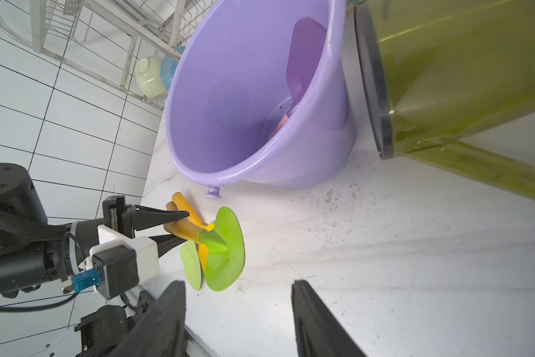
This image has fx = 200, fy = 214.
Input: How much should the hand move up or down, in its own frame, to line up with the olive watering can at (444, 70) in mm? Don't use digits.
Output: Eighty-four millimetres up
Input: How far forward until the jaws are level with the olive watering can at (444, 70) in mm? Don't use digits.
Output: One hundred eighteen millimetres
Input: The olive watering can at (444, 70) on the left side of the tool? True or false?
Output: False
